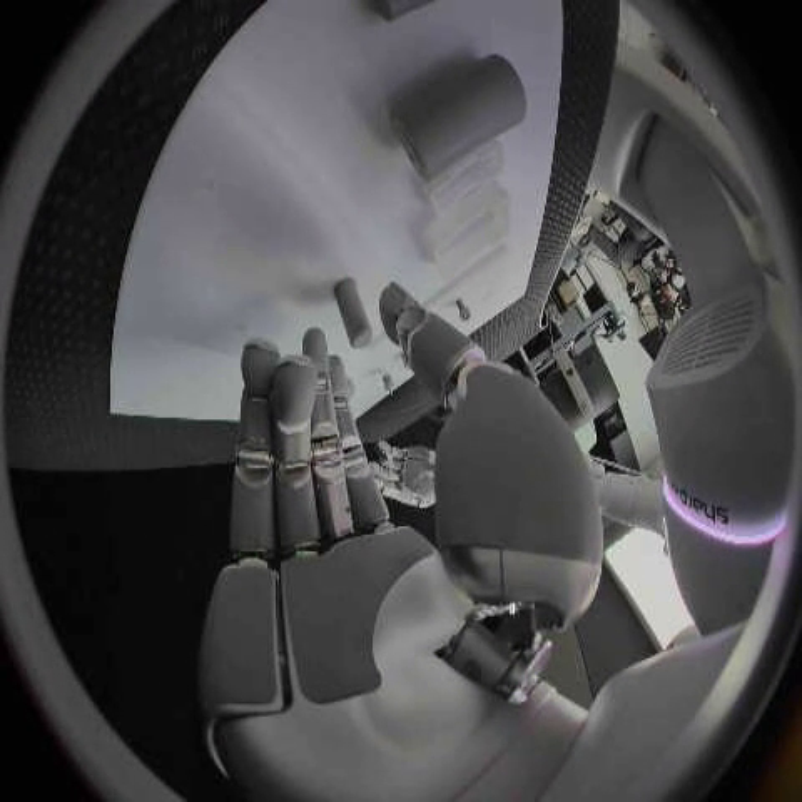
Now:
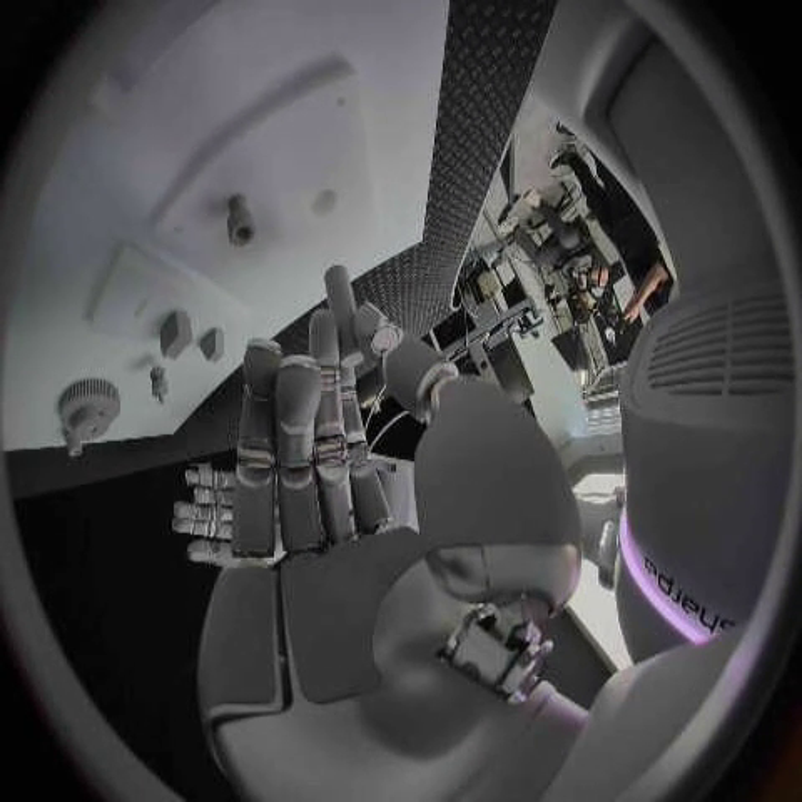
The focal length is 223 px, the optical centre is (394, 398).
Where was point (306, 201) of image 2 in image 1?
[480, 293]
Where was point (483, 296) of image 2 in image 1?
[565, 305]
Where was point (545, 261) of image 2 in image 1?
[624, 257]
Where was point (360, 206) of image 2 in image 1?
[498, 288]
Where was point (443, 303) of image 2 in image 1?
[533, 322]
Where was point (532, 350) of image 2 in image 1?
[618, 353]
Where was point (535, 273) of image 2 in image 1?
[616, 271]
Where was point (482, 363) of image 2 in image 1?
[568, 371]
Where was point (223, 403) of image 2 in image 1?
[388, 401]
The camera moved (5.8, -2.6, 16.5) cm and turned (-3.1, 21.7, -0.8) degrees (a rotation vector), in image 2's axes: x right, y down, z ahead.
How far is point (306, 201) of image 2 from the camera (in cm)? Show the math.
Match in image 1: (480, 293)
Lens distortion: too large to triangulate
Depth by eye ≈ 10.4 cm
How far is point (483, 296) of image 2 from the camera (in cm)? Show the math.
Match in image 1: (565, 305)
Lens distortion: too large to triangulate
Depth by eye ≈ 128.2 cm
